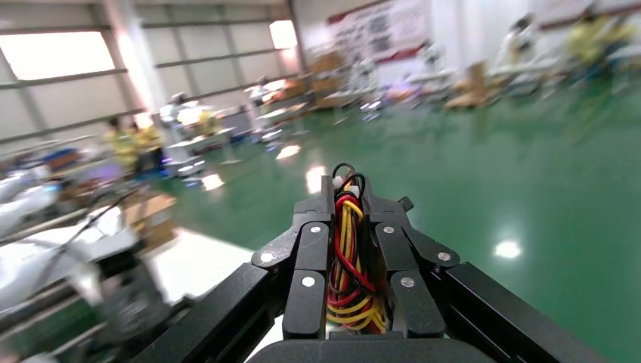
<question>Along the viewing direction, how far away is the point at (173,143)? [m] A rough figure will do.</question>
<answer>5.58</answer>
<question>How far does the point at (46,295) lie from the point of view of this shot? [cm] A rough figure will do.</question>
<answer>199</answer>
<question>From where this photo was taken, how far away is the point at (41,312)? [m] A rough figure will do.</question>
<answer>1.96</answer>
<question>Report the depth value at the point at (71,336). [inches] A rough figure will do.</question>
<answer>89</answer>
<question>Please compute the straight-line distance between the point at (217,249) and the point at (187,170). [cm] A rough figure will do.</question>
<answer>449</answer>
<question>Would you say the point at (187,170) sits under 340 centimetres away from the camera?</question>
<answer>No.</answer>
